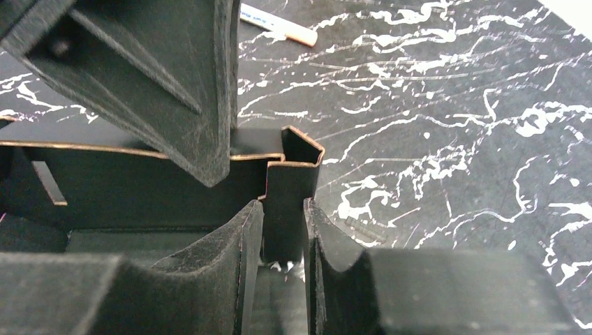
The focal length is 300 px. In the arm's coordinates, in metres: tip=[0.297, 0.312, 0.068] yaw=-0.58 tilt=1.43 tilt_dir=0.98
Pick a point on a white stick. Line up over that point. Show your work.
White stick: pixel (255, 17)
Where the gripper would land: (280, 206)
Offset right in the image ~ -0.026 m
Offset up in the image ~ 0.220 m
Image right, in the arm's axes = (cos(yaw), sin(yaw)) = (cos(-0.58), sin(-0.58)) = (0.836, -0.548)
Image up, in the arm's axes = (-sin(yaw), cos(yaw)) = (0.548, 0.836)
Move = offset right * image right + offset up * image up = -0.026 * (0.836, -0.548) + 0.220 * (0.548, 0.836) = (0.099, 0.198) m
New position = tip + move = (0.297, 0.312) + (0.099, 0.198) = (0.396, 0.510) m
Distance to move = sqrt(0.099**2 + 0.198**2) = 0.221 m
Lined up already (within 0.02 m)? 0.221 >= 0.02, so no
